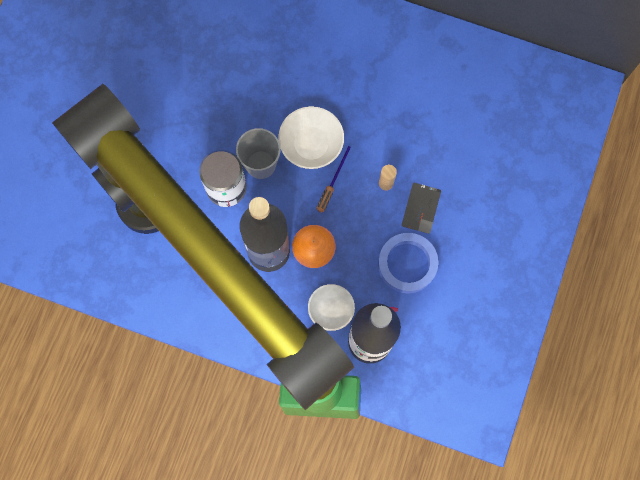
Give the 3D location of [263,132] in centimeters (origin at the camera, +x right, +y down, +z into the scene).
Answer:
(-9.9, -18.9, 166.2)

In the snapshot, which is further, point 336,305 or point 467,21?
point 467,21

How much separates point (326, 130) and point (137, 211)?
1.235ft

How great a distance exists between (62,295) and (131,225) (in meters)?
0.17

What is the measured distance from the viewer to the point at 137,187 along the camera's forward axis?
1270 mm

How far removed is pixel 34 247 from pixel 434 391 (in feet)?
2.48

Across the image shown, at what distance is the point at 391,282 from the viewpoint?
165.8 centimetres

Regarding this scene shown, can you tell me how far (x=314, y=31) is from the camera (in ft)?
5.88

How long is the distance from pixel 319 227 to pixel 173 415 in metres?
0.80

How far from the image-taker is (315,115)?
173.3 centimetres

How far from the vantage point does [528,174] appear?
1.73m

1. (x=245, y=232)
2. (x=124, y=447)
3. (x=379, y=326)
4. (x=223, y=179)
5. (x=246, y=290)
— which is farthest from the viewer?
(x=124, y=447)

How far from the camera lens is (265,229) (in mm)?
1465

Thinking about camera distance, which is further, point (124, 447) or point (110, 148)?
point (124, 447)

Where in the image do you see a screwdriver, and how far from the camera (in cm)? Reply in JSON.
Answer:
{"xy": [330, 189], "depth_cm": 170.6}

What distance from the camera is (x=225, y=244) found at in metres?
1.27

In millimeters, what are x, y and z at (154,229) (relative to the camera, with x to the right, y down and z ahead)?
(-294, -19, 1677)

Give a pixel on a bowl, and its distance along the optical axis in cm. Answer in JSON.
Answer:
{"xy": [331, 307], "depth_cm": 166.8}

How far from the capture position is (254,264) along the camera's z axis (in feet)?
5.45
